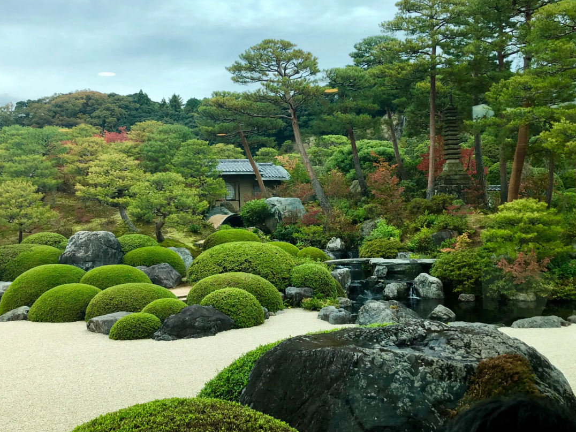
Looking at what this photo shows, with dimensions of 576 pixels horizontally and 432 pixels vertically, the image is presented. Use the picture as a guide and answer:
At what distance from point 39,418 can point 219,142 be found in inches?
1095

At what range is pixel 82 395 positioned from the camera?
4.52 m

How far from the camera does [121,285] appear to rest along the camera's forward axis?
8382mm

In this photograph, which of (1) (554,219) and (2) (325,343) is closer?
(2) (325,343)

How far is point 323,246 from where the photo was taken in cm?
1884

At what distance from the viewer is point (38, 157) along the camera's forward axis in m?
21.3

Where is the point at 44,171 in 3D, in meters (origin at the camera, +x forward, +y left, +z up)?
(21.05, 10.87, 1.99)

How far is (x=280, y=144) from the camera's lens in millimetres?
37617

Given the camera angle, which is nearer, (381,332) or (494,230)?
(381,332)

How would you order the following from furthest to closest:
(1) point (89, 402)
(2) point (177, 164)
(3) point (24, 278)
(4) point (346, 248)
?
1. (2) point (177, 164)
2. (4) point (346, 248)
3. (3) point (24, 278)
4. (1) point (89, 402)

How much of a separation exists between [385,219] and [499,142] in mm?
5238

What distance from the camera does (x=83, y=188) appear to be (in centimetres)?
1710

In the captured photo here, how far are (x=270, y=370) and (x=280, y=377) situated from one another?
10cm

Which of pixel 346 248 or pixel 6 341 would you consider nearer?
pixel 6 341

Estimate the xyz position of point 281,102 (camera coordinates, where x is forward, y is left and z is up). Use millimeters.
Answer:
(20319, 287, 4945)

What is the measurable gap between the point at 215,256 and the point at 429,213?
10308 mm

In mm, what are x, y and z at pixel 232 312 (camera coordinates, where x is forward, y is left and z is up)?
(7523, 886, -1552)

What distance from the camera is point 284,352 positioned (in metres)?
3.06

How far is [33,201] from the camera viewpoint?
57.7ft

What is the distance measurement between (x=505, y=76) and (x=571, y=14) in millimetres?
5595

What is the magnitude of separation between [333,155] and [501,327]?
59.7ft

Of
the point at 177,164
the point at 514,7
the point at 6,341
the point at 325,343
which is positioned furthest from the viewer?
the point at 177,164

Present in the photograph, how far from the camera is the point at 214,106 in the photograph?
21040 millimetres
